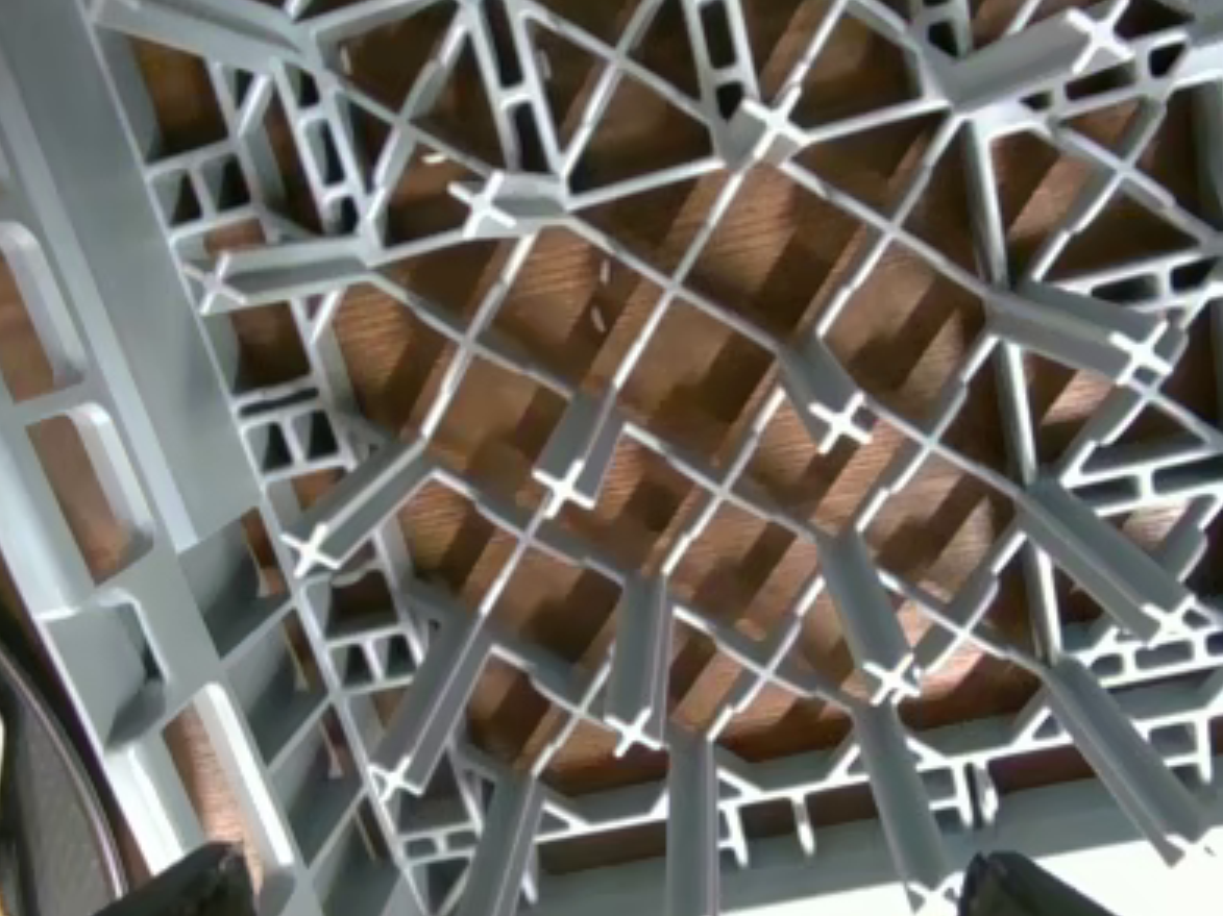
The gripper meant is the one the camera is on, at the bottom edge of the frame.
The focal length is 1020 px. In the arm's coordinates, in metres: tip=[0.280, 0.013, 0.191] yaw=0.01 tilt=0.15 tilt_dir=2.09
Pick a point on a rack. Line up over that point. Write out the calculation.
Rack: at (179, 504)
Going straight down, the gripper lands at: (663, 452)
Error right in the image ≈ -0.113 m
Error up in the image ≈ -0.005 m
Image right, in the arm's axes = (cos(yaw), sin(yaw)) = (cos(0.01), sin(0.01)) = (1.000, 0.010)
Image up, in the arm's axes = (-sin(yaw), cos(yaw)) = (-0.010, 1.000)
Move = error right × image right + error up × image up = -0.113 × (1.000, 0.010) + (-0.005) × (-0.010, 1.000) = (-0.113, -0.006) m
New position = tip + move = (0.280, 0.013) + (-0.113, -0.006) = (0.167, 0.007) m
Length of the move = √((-0.113)² + (-0.006)²) = 0.113 m
Lined up to begin with (within 0.02 m)? 0.113 ≥ 0.02, so no
